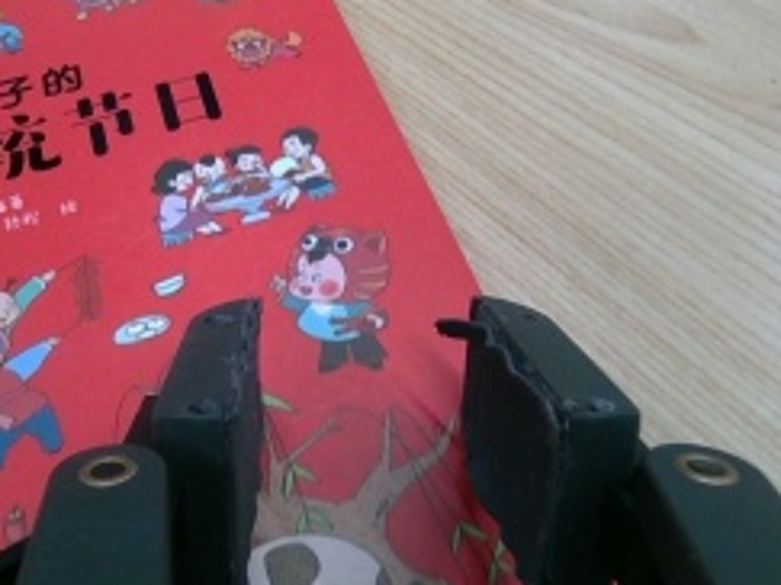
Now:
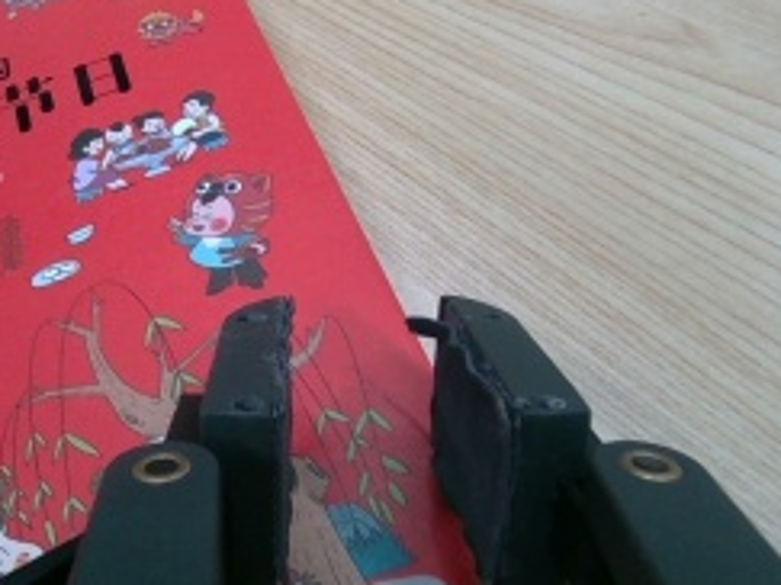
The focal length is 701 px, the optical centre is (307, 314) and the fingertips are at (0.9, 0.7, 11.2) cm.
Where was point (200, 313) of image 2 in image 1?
[314, 393]
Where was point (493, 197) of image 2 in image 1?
[620, 276]
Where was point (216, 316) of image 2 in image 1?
[330, 399]
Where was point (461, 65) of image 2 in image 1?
[578, 120]
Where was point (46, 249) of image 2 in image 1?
[129, 299]
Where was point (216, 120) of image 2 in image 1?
[321, 164]
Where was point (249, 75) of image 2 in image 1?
[355, 115]
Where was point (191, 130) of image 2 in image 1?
[292, 172]
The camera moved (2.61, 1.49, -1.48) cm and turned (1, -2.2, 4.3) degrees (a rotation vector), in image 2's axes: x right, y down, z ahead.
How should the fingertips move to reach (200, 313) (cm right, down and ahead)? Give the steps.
Match in image 1: (314, 393)
Lens distortion: small
Corrected for the turn = (314, 393) rotated by (-1, 2.2, -4.3) degrees = (347, 404)
Disparity in x = 347 − 200 = 147 px
Pixels from centre = 347 − 307 = 40 px
Depth = (focal length × move right − pixels from centre × move ahead) ÷ disparity = (701 × 2.61 − 40 × (-1.48)) ÷ 147 = (1829.61 − (-59.2)) ÷ 147 = 1888.81 ÷ 147 = 12.8 cm
Right of the camera = (x − centre x) × depth ÷ focal length = (200 − 307) × 12.8 ÷ 701 = -2.0 cm
Down from the camera = (y − centre y) × depth ÷ focal length = (313 − 314) × 12.8 ÷ 701 = 0.0 cm
Offset = (right, down, depth) − fingertips = (-2.0, 0.0, 12.8) − (0.9, 0.7, 11.2) = (-2.9, -0.7, 1.6) cm
Would closing now pinch that exact spot? no
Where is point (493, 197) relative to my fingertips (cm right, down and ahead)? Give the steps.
Match in image 1: (620, 276)
Lens distortion: small
Corrected for the turn = (620, 276) rotated by (-1, 2.2, -4.3) degrees = (649, 263)
Disparity in x = 649 − 493 = 156 px
Pixels from centre = 649 − 307 = 342 px
Depth = (focal length × move right − pixels from centre × move ahead) ÷ disparity = (701 × 2.61 − 342 × (-1.48)) ÷ 156 = (1829.61 − (-506.16)) ÷ 156 = 2335.77 ÷ 156 = 15.0 cm
Right of the camera = (x − centre x) × depth ÷ focal length = (493 − 307) × 15.0 ÷ 701 = 4.0 cm
Down from the camera = (y − centre y) × depth ÷ focal length = (197 − 314) × 15.0 ÷ 701 = -2.5 cm
Offset = (right, down, depth) − fingertips = (4.0, -2.5, 15.0) − (0.9, 0.7, 11.2) = (3.1, -3.2, 3.8) cm
Would closing now pinch that exact spot? no
